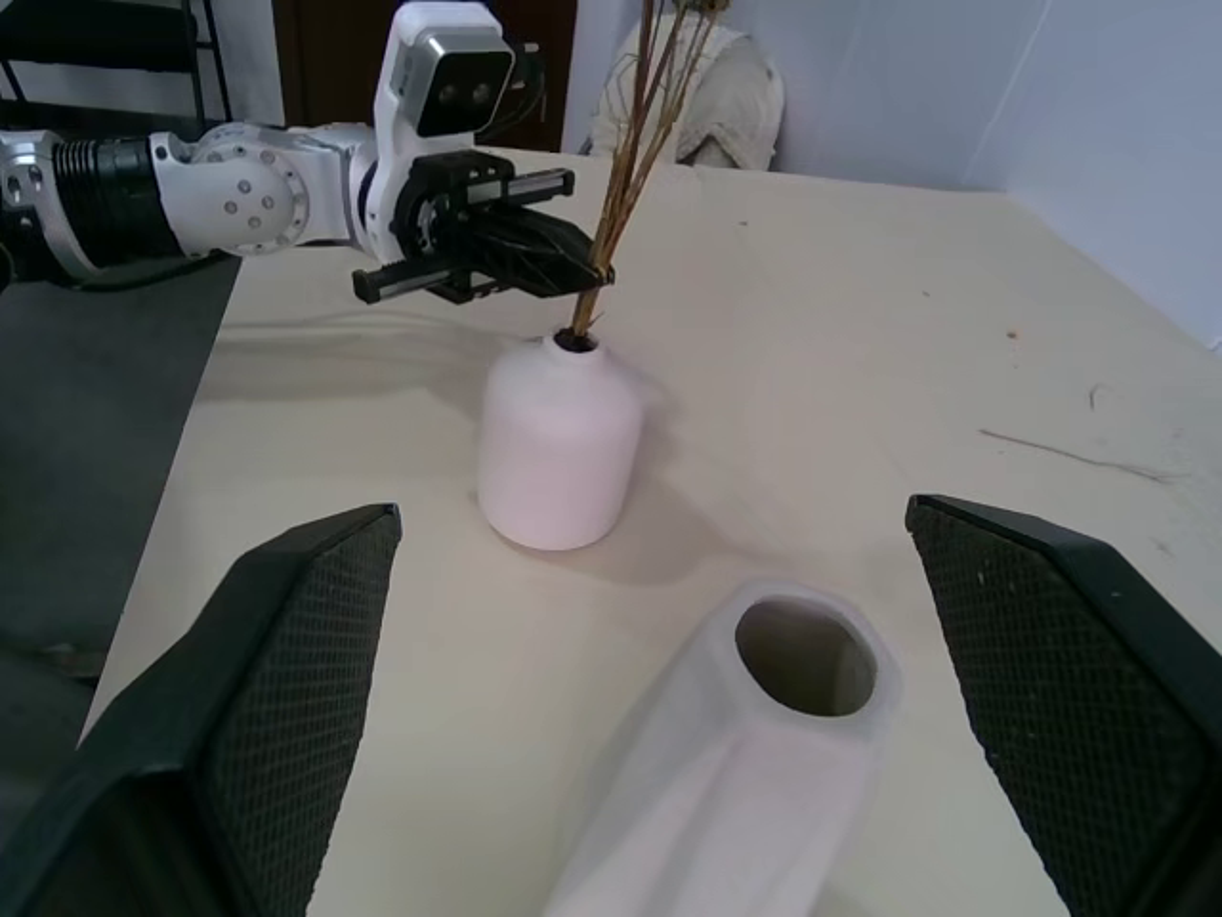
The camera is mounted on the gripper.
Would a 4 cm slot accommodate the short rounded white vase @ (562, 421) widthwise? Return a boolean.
False
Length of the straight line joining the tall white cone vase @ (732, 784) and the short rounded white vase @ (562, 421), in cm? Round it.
18 cm
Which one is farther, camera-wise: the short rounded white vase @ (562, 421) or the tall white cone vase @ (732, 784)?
The short rounded white vase
